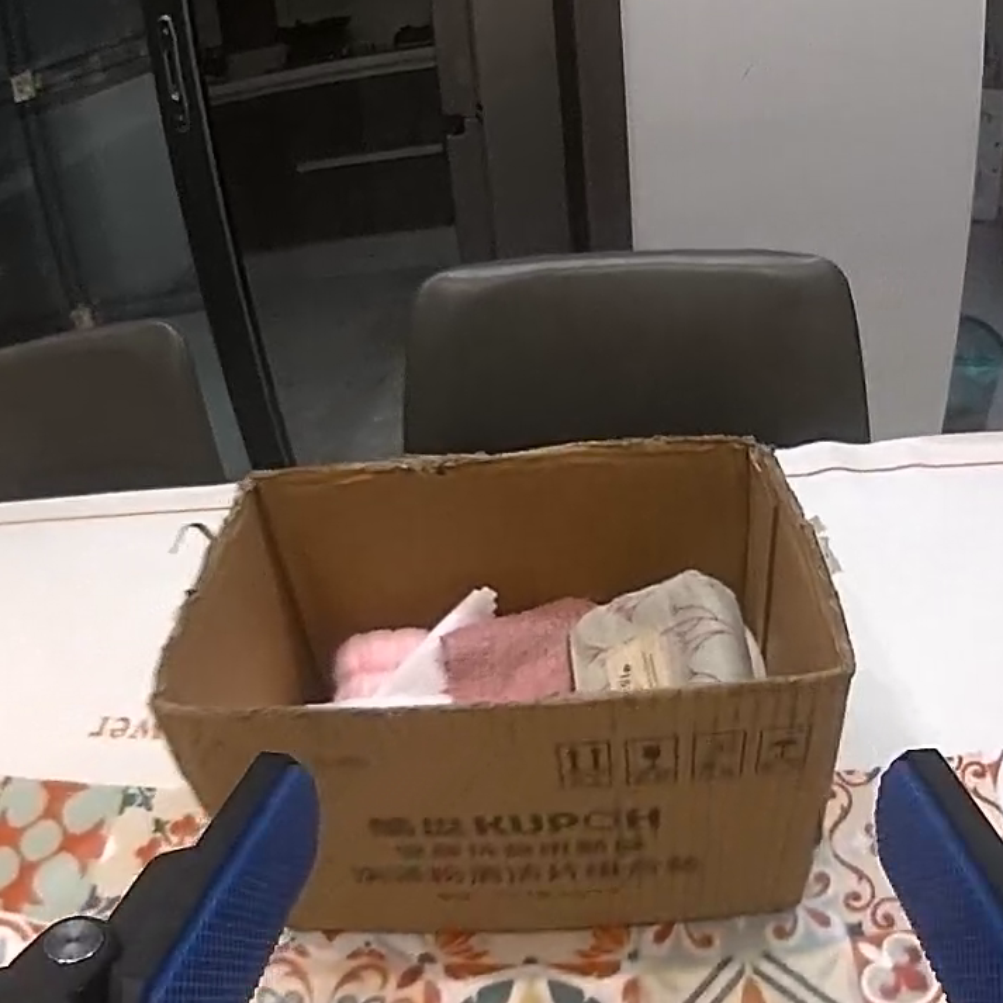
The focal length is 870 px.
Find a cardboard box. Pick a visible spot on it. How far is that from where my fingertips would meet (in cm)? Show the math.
Where the fingertips would meet: at (603, 765), depth ≈ 12.9 cm
Cardboard box: at (671, 803), depth ≈ 28.2 cm
Ahead = object depth - fingertip depth = 28.2 - 12.9 = 15.3 cm
Right of the fingertips ≈ 2.4 cm
Down from the fingertips ≈ 5.7 cm
Straight-line distance = √(ahead² + right² + down²) = √(15.3² + 2.4² + 5.7²) = 16.5 cm
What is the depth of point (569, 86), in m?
1.298
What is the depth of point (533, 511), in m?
0.384
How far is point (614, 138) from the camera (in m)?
1.268
